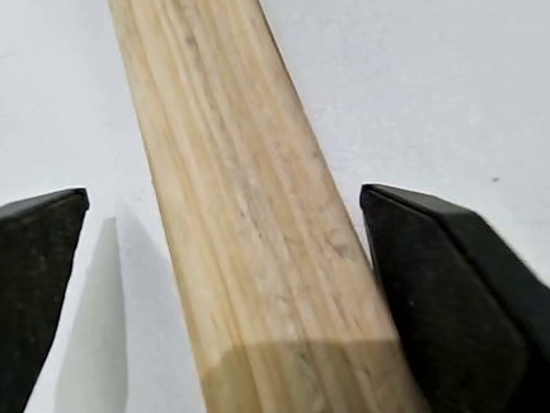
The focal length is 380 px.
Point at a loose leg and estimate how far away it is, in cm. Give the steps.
Position in the image: (228, 162)
Edges: (161, 215), (321, 150)
Apparent size = √((321 − 161)² + (215 − 150)²) = 173 px
True size ≈ 4.0 cm
Depth = focal length × true size ÷ apparent size = 380 × 4.0 ÷ 173 = 8.8 cm
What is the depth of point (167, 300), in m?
0.10
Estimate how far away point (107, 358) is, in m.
0.10
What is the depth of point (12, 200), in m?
0.12
